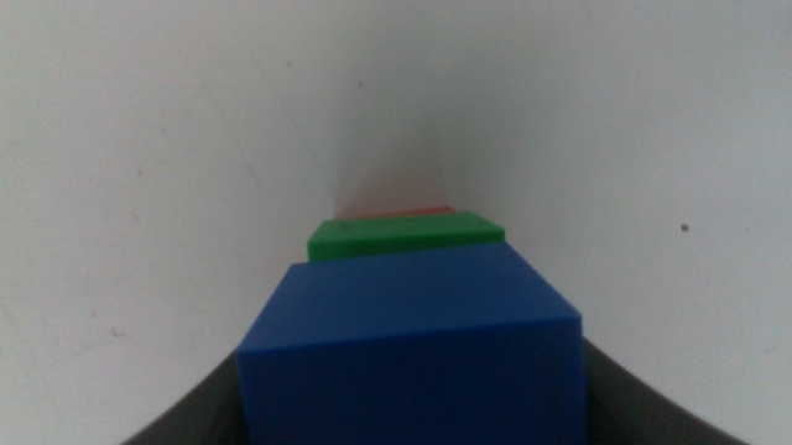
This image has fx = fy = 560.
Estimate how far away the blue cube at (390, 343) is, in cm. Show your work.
Physical size ≈ 5.9 cm
Opposite edges: (241, 343), (582, 343)
Size in pixels = 582 − 241 = 341 px
Depth = focal length × physical size / size in pixels = 560 × 5.9 / 341 = 9.7 cm
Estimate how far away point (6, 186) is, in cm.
23.5
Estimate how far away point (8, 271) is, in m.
0.24
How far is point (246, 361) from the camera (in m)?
0.09
